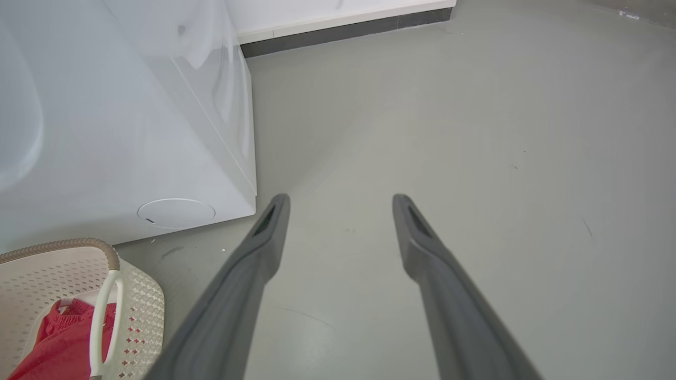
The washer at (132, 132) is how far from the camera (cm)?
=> 28.2 cm
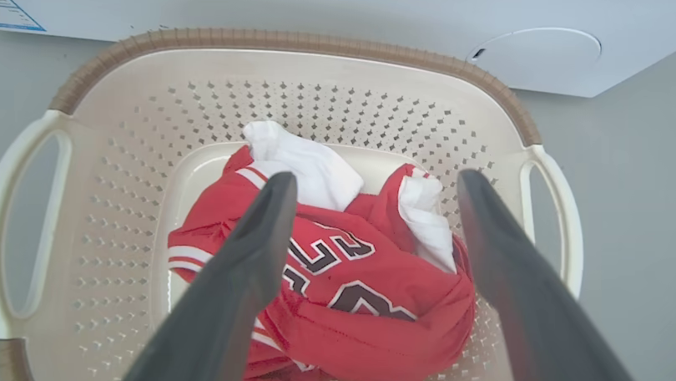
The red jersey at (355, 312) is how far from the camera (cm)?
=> 28.0 cm
